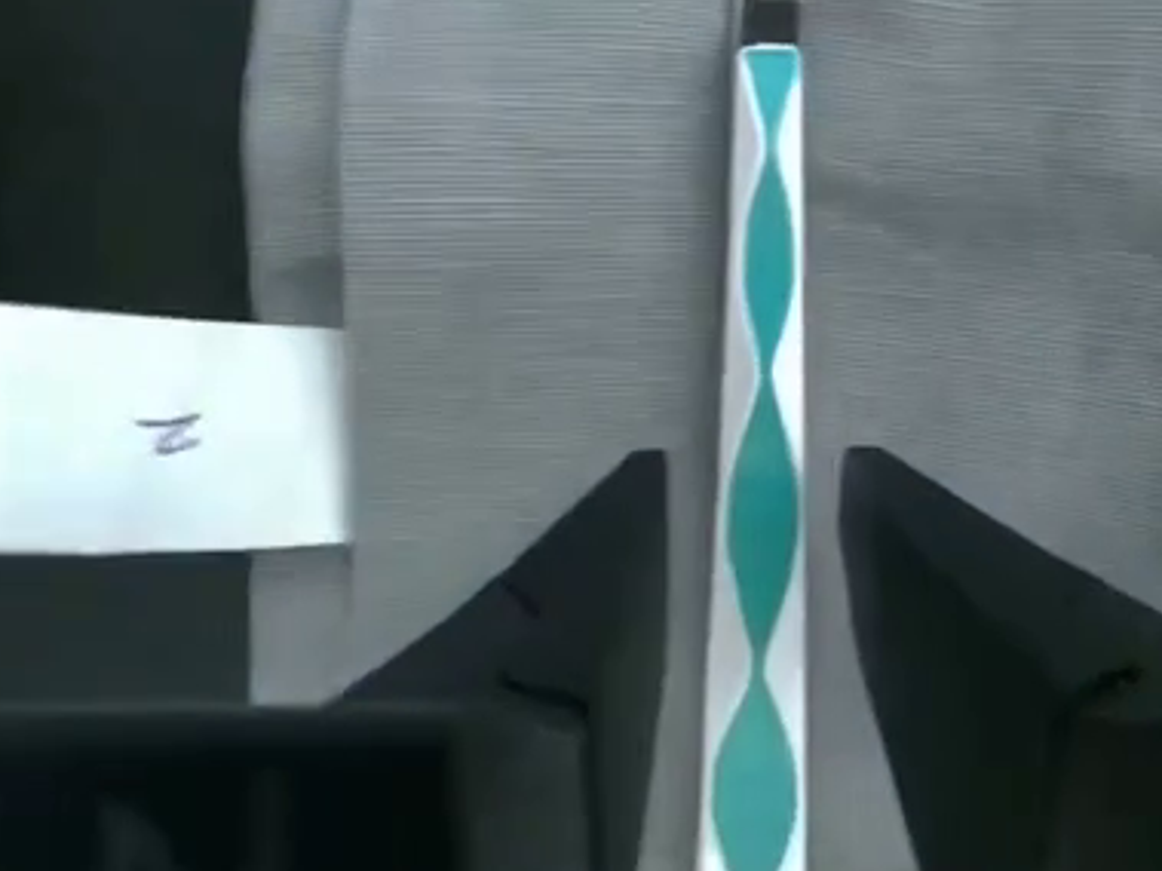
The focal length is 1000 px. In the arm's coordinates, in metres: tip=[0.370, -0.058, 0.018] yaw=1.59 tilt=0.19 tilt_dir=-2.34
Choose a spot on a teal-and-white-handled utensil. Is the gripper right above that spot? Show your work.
Teal-and-white-handled utensil: pixel (758, 550)
Going straight down, the gripper lands at: (781, 474)
Offset right in the picture: about -0.002 m
Offset up in the picture: about -0.009 m
Picture right, in the arm's axes = (cos(yaw), sin(yaw)) = (cos(1.59), sin(1.59)) = (-0.019, 1.000)
Picture up, in the arm's axes = (-sin(yaw), cos(yaw)) = (-1.000, -0.019)
Move = offset right * picture right + offset up * picture up = -0.002 * (-0.019, 1.000) + (-0.009) * (-1.000, -0.019) = (0.009, -0.002) m
New position = tip + move = (0.370, -0.058) + (0.009, -0.002) = (0.379, -0.060) m
Length of the move = sqrt(0.009^2 + (-0.002)^2) = 0.009 m
Lined up (within 0.02 m)? 0.009 < 0.02, so yes
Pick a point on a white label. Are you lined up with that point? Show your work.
White label: pixel (136, 427)
Going straight down, the gripper lands at: (781, 474)
Offset right in the picture: about -0.072 m
Offset up in the picture: about 0.007 m
Picture right, in the arm's axes = (cos(yaw), sin(yaw)) = (cos(1.59), sin(1.59)) = (-0.019, 1.000)
Picture up, in the arm's axes = (-sin(yaw), cos(yaw)) = (-1.000, -0.019)
Move = offset right * picture right + offset up * picture up = -0.072 * (-0.019, 1.000) + 0.007 * (-1.000, -0.019) = (-0.006, -0.072) m
New position = tip + move = (0.370, -0.058) + (-0.006, -0.072) = (0.364, -0.130) m
Length of the move = sqrt((-0.006)^2 + (-0.072)^2) = 0.072 m
Lined up (within 0.02 m)? 0.072 >= 0.02, so no
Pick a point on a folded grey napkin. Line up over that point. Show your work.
Folded grey napkin: pixel (1089, 246)
Going straight down, the gripper lands at: (781, 474)
Offset right in the picture: about 0.035 m
Offset up in the picture: about 0.026 m
Picture right, in the arm's axes = (cos(yaw), sin(yaw)) = (cos(1.59), sin(1.59)) = (-0.019, 1.000)
Picture up, in the arm's axes = (-sin(yaw), cos(yaw)) = (-1.000, -0.019)
Move = offset right * picture right + offset up * picture up = 0.035 * (-0.019, 1.000) + 0.026 * (-1.000, -0.019) = (-0.027, 0.035) m
New position = tip + move = (0.370, -0.058) + (-0.027, 0.035) = (0.343, -0.023) m
Length of the move = sqrt((-0.027)^2 + 0.035^2) = 0.044 m
Already lined up (within 0.02 m)? 0.044 >= 0.02, so no
